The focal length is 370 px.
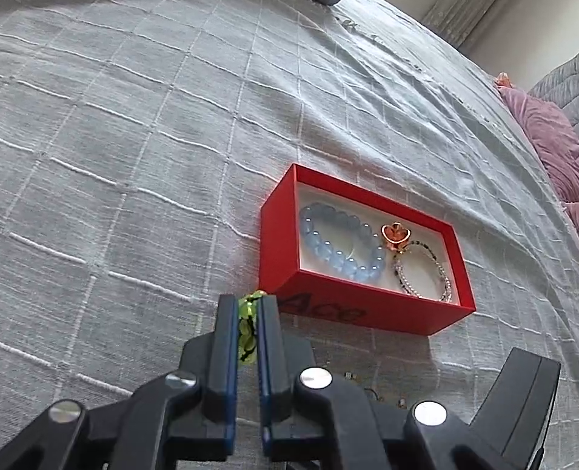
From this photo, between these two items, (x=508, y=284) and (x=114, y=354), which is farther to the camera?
(x=508, y=284)

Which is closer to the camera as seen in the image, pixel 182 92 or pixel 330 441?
pixel 330 441

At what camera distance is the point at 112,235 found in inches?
8.96

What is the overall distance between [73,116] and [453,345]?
0.407 m

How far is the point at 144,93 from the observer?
0.311 meters

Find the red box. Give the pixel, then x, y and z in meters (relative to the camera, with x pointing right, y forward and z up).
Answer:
(310, 284), at (0.013, 0.232, -0.031)

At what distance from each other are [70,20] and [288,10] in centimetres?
41.7

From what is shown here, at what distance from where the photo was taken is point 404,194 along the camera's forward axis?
42.3 cm

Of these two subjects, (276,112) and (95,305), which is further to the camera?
(276,112)

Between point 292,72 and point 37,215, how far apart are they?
0.368m

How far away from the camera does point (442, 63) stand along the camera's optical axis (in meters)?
1.065

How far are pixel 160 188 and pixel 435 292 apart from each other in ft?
0.794

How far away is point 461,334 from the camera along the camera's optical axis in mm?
356

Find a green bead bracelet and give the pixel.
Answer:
[248, 329]

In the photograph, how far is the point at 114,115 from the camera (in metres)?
0.279

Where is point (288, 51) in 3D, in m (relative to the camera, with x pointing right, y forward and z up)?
(0.003, 0.503, 0.269)

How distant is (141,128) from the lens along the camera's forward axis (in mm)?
288

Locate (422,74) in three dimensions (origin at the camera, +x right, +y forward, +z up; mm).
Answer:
(331, 806, 381)

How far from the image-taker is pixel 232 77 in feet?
1.288
